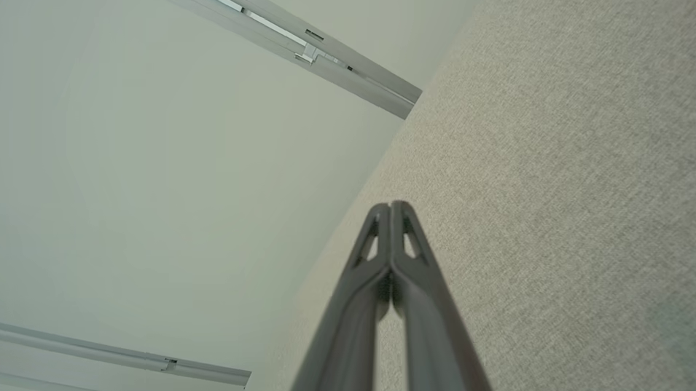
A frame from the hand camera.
> From where this photo was taken, how far away is the point at [273, 105]? I need it in millimeters. A rough figure will do.
about 733 mm
> From where this photo was taken, how far away is the point at [611, 242]? I need it in millimeters. A rough figure will do.
about 148 mm
> From where this photo was taken, how far away is the point at [377, 58]? I need it in millimeters. A rough figure will do.
about 698 mm
> From where this photo was taken, how far away is the point at [456, 70]? I need it in millimeters. A rough figure will do.
about 346 mm
> From where this photo was taken, how far away is the point at [604, 344]? I need it in millimeters. A rough figure will do.
about 139 mm
> From where this photo was taken, how far away is the point at [349, 40]? I need it in millimeters. A rough figure will do.
about 679 mm
> Tell me the distance between the camera and the point at [517, 370]. I need it in millimeters. A rough figure will do.
about 170 mm
